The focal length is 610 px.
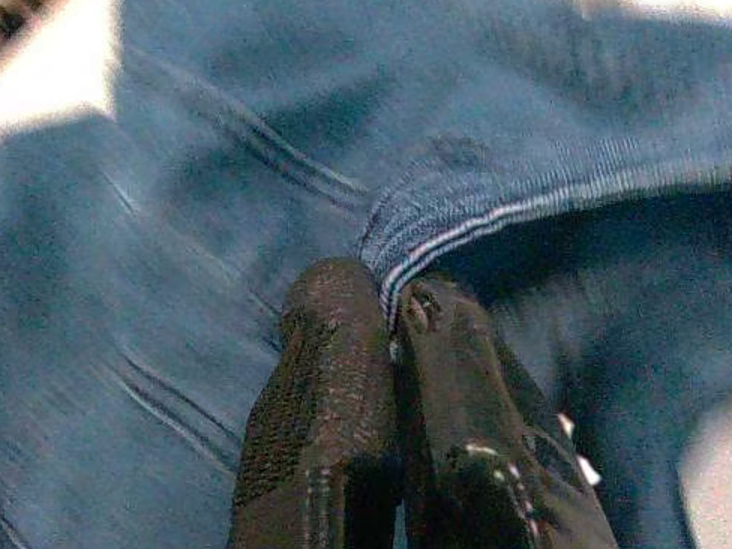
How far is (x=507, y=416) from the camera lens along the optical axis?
6.4 centimetres

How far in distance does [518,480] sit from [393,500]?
14 millimetres

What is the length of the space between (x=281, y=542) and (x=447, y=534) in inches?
0.65

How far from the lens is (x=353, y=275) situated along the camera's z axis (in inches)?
3.38

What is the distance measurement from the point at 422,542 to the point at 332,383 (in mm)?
18

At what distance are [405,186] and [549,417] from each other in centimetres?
4.5

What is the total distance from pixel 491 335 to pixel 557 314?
5.1 centimetres

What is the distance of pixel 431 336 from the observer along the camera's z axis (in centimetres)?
7.3

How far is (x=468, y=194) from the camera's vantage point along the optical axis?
96mm

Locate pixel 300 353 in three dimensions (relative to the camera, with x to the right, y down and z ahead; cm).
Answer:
(-0.8, 0.9, 7.2)

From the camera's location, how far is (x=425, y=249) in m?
0.092

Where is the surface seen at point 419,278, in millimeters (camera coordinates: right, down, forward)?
(8, 1, 88)

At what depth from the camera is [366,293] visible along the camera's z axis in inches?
3.26

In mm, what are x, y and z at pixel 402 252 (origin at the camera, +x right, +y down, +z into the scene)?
(6, -3, 92)

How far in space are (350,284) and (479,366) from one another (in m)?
0.023

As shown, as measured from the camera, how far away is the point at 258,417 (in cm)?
6.9

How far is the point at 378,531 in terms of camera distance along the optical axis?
0.064 m

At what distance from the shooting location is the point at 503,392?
0.218 feet
